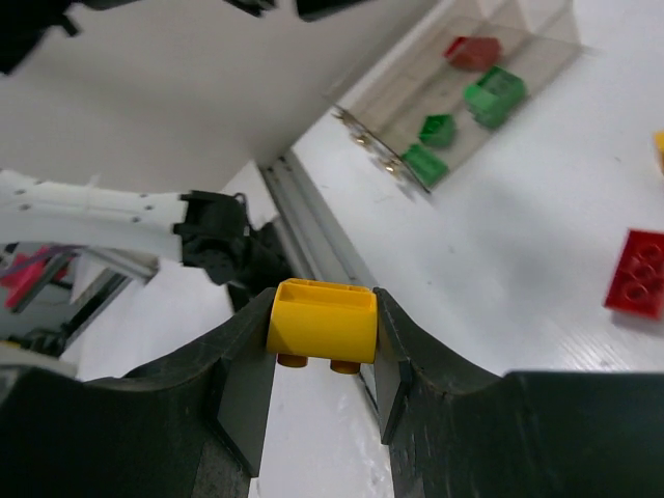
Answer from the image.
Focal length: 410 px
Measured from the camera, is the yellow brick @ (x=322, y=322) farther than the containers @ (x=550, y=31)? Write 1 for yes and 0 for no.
0
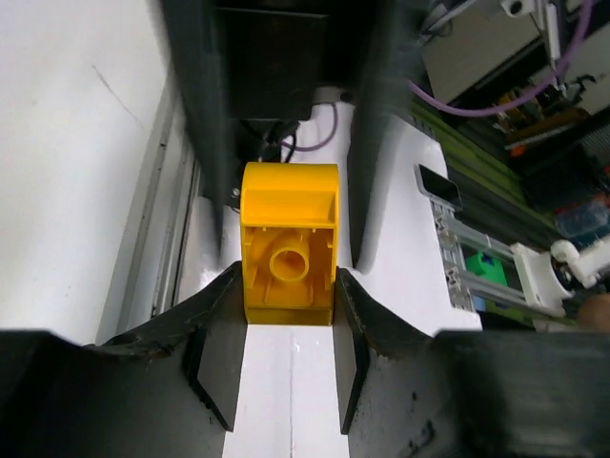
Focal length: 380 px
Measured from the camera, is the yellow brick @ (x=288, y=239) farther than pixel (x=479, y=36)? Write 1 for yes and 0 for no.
0
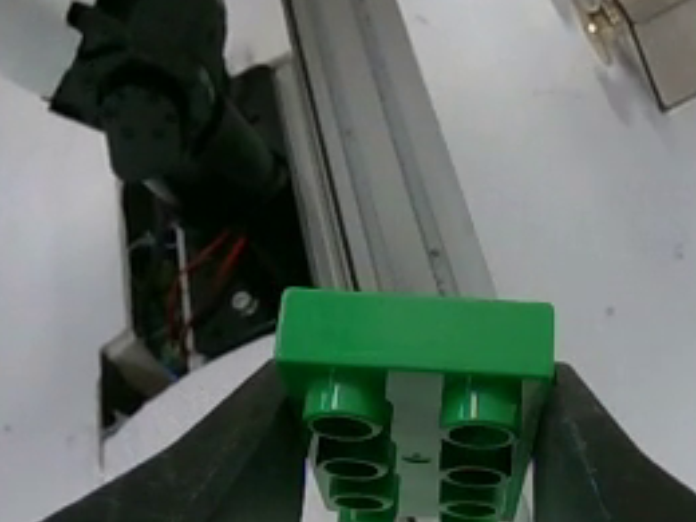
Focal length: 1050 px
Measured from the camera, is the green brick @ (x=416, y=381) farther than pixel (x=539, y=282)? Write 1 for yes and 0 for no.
0
